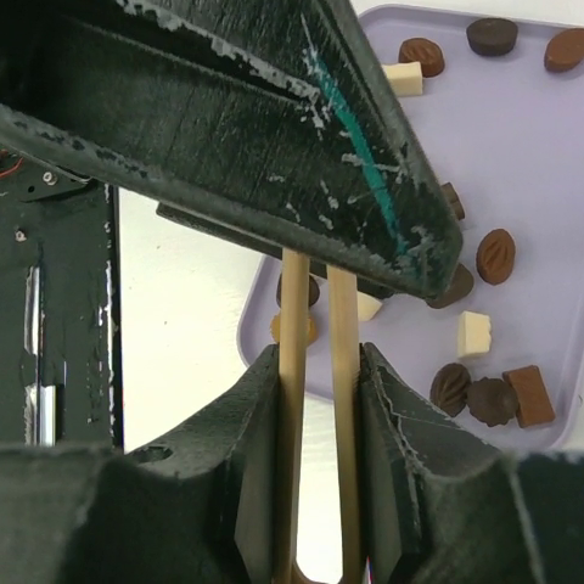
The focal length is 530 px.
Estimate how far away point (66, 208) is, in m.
0.434
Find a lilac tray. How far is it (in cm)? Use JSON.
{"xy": [527, 130], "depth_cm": 37.2}
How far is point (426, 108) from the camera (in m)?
0.392
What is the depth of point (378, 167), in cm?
8.5
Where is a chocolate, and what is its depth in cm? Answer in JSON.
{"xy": [420, 51], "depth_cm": 39.2}
